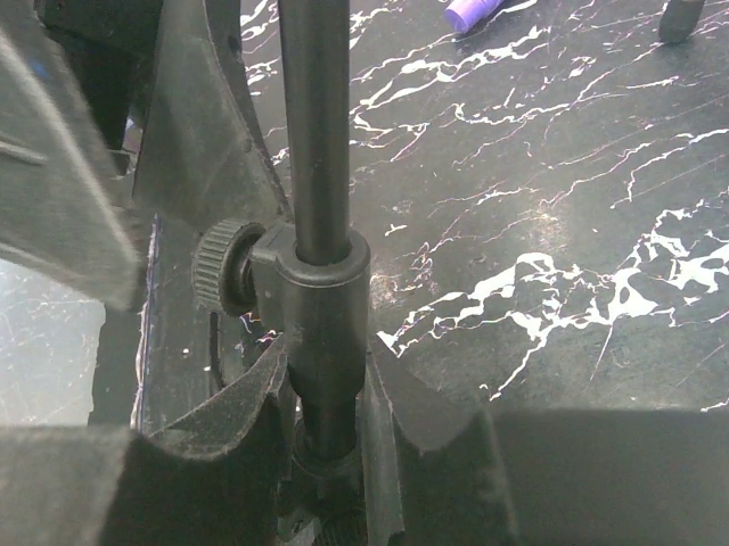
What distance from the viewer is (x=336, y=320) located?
101 millimetres

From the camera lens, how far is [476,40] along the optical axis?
40.2 centimetres

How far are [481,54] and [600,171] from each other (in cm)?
15.1

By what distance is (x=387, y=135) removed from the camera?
0.394 m

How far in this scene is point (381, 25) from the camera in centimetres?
46.4

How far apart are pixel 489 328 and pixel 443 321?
28 mm

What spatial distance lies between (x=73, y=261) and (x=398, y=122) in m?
0.330

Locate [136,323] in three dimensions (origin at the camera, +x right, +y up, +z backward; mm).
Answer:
(-196, -43, -410)

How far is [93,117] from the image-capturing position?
0.560 feet

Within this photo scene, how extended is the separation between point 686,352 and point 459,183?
167 millimetres

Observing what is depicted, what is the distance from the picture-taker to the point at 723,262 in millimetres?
255

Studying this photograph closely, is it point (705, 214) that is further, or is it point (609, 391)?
point (705, 214)

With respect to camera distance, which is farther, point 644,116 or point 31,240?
point 644,116

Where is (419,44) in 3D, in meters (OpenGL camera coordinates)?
(0.047, 0.196, -0.429)

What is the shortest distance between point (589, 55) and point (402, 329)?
232mm

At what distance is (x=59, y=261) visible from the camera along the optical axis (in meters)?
0.102

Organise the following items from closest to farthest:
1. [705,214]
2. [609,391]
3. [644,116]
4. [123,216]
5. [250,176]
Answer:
[123,216], [250,176], [609,391], [705,214], [644,116]

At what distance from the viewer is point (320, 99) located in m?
0.077

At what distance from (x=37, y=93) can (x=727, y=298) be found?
289mm

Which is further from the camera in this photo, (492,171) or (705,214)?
(492,171)

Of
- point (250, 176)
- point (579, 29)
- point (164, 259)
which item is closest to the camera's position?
point (250, 176)

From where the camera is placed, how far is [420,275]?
0.323 metres

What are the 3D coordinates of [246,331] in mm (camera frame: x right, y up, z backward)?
(-88, -44, -363)
